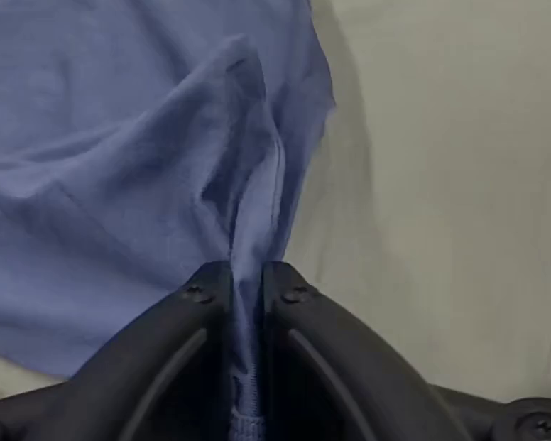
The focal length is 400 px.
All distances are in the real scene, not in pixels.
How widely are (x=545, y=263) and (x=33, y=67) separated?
12.00 inches

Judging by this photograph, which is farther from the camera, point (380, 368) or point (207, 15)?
point (207, 15)

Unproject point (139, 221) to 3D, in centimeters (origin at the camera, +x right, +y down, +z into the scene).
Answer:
(-5.4, 0.2, 15.8)

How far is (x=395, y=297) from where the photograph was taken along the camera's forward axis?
0.175 metres

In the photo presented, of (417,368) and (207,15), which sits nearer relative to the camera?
(417,368)

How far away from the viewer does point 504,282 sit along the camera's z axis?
0.572 ft

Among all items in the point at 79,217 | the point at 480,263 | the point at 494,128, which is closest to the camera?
the point at 79,217

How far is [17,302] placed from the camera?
14.6cm

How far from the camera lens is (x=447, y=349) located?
0.164 meters

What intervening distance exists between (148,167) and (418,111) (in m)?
0.152

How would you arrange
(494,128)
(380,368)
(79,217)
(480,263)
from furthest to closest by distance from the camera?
1. (494,128)
2. (480,263)
3. (79,217)
4. (380,368)

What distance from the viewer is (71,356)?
0.144 meters

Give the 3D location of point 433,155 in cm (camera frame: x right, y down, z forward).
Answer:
(8.5, -3.1, 20.6)

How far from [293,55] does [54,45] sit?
152 mm

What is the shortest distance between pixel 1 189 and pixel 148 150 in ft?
0.241

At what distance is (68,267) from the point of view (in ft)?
0.508

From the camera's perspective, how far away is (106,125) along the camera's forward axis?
0.594ft

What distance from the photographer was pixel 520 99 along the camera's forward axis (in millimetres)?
220

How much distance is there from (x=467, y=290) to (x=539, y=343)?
0.045 meters

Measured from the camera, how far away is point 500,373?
15.7 centimetres

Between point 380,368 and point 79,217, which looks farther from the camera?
point 79,217

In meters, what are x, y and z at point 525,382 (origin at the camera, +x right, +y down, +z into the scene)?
(0.108, 0.079, 0.154)
